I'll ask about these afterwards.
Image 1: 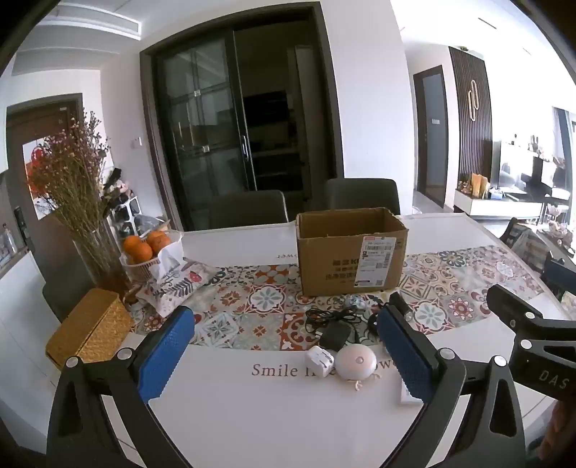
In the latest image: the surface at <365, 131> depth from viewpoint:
139 centimetres.
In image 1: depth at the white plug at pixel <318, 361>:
31 centimetres.
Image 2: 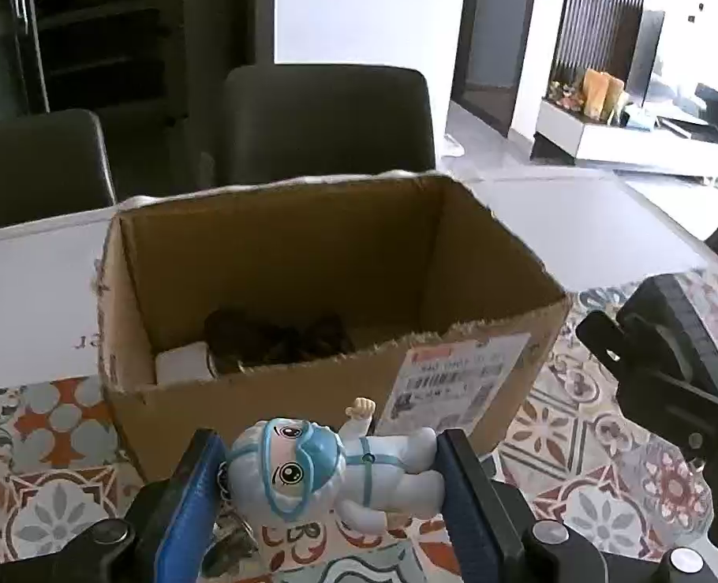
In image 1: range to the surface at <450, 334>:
33 centimetres.
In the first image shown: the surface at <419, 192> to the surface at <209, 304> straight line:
393 centimetres.
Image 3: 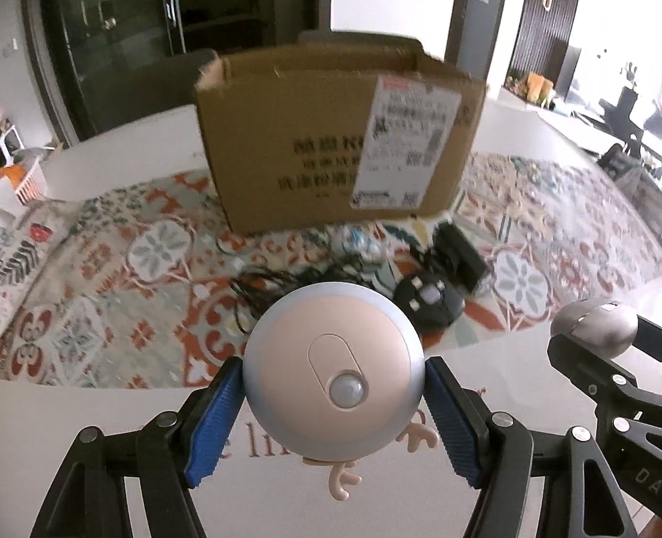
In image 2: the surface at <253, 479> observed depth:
9 centimetres.
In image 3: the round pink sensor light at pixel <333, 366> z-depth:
9 centimetres.
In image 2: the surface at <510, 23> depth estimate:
309 centimetres.
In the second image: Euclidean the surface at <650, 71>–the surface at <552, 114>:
96 centimetres.
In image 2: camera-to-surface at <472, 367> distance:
24 centimetres.
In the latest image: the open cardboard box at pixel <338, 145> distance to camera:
22 centimetres.
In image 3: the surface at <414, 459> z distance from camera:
17 centimetres.
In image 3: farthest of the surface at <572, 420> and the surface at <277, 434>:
The surface at <572, 420>.
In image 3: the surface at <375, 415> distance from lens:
9 centimetres.
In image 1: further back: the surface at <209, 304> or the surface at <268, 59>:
The surface at <268, 59>.
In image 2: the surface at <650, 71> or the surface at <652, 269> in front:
The surface at <652, 269>.
